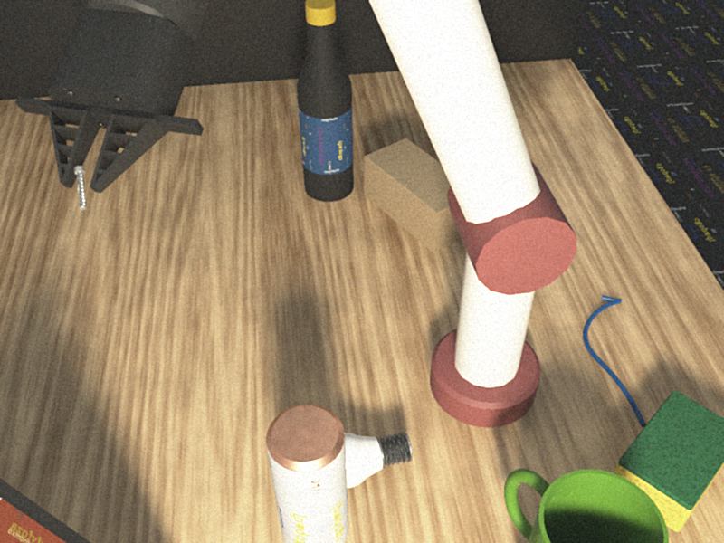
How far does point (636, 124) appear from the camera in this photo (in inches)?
94.55

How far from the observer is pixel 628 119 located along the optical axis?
242.1 cm

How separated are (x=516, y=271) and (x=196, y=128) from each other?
0.793ft

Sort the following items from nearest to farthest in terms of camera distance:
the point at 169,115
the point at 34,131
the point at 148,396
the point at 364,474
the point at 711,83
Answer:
the point at 169,115 → the point at 364,474 → the point at 148,396 → the point at 34,131 → the point at 711,83

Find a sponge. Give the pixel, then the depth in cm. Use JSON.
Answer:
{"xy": [676, 457], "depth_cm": 60.0}

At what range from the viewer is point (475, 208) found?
52.2 centimetres

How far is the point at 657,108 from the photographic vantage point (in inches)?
97.20

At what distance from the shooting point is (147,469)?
25.28 inches

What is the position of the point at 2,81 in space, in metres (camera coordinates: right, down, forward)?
(-0.501, -0.264, 1.055)

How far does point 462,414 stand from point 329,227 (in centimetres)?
29.6

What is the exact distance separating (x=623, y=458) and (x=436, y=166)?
1.268ft

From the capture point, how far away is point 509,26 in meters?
1.095

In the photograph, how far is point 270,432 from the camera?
51.1 centimetres

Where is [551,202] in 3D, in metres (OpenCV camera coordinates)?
(0.133, -0.049, 0.533)

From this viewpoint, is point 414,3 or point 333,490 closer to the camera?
point 414,3

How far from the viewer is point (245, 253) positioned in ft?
2.739

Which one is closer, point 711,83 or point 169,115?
point 169,115

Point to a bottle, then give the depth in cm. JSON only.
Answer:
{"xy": [325, 109], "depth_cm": 81.2}

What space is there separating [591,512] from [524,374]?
148 millimetres
